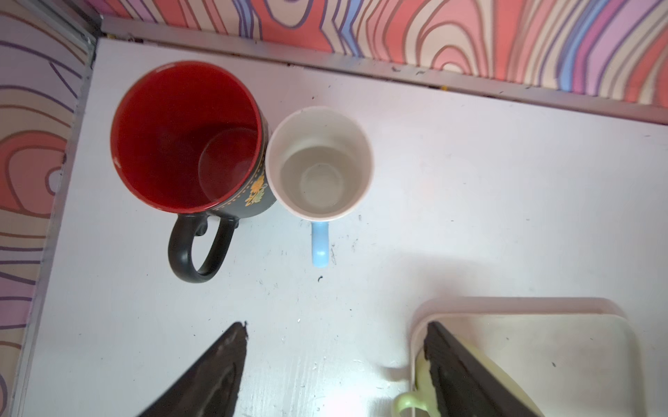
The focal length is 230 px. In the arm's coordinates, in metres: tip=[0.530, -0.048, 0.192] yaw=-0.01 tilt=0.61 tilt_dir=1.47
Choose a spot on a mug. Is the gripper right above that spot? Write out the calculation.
Mug: at (189, 126)
Going straight down, the gripper lands at: (324, 274)
Offset right in the image ≈ -0.131 m
Offset up in the image ≈ 0.140 m
Image right, in the arm's axes = (cos(yaw), sin(yaw)) = (cos(-0.01), sin(-0.01)) = (1.000, -0.010)
Image up, in the arm's axes = (-sin(yaw), cos(yaw)) = (0.010, 1.000)
Move = offset right · image right + offset up · image up = -0.131 · (1.000, -0.010) + 0.140 · (0.010, 1.000) = (-0.130, 0.141) m
New position = tip + move = (0.530, -0.048) + (-0.130, 0.141) = (0.400, 0.093) m
Length of the move = √((-0.130)² + 0.141²) = 0.192 m
Lined up (within 0.02 m)? 0.192 ≥ 0.02, so no
